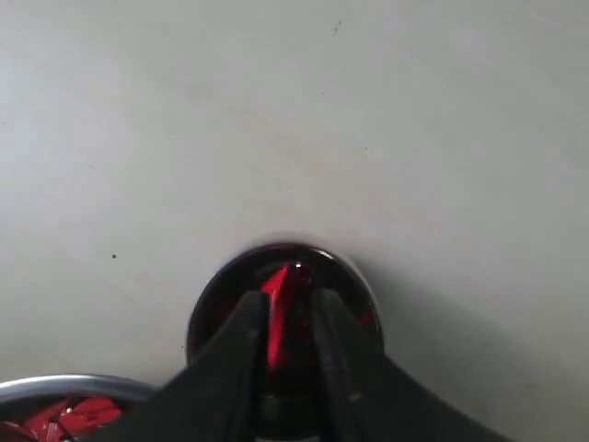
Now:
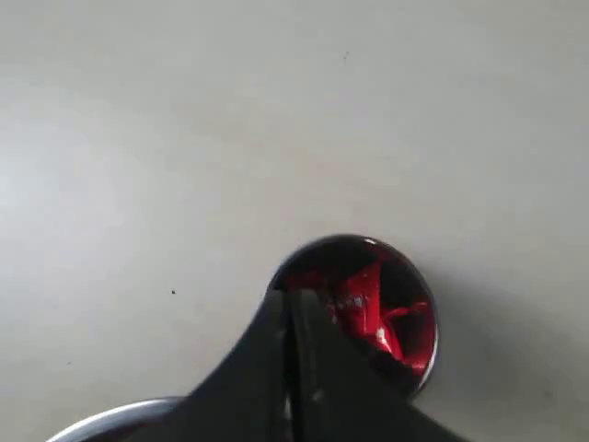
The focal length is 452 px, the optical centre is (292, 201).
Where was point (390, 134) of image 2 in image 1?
[371, 122]
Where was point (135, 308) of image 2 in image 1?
[72, 267]
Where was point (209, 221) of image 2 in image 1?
[163, 185]
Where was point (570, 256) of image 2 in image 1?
[530, 278]
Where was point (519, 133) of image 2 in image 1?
[506, 142]
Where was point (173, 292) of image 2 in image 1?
[113, 257]
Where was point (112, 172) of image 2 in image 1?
[62, 114]
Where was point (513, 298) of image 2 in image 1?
[465, 313]
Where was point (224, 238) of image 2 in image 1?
[176, 207]
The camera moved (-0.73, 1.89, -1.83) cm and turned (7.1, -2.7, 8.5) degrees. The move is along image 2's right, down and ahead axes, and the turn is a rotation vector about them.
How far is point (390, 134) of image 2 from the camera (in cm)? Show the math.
Match in image 1: (371, 122)
Lens distortion: small
Without the rotation = (371, 122) rotated by (-7.1, 2.7, -8.5) degrees = (383, 166)
Disparity in y = 166 − 134 = 32 px
Pixels from centre = 166 − 201 = -35 px
Depth = (focal length × move down − pixels from centre × move ahead) ÷ disparity = (452 × 1.89 − (-35) × (-1.83)) ÷ 32 = (854.28 − 64.05) ÷ 32 = 790.23 ÷ 32 = 24.7 cm
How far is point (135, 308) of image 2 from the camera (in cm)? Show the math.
Match in image 1: (72, 267)
Lens distortion: small
Without the rotation = (72, 267) rotated by (-7.1, 2.7, -8.5) degrees = (108, 354)
Disparity in y = 354 − 308 = 46 px
Pixels from centre = 354 − 201 = 153 px
Depth = (focal length × move down − pixels from centre × move ahead) ÷ disparity = (452 × 1.89 − 153 × (-1.83)) ÷ 46 = (854.28 − (-279.99)) ÷ 46 = 1134.27 ÷ 46 = 24.7 cm
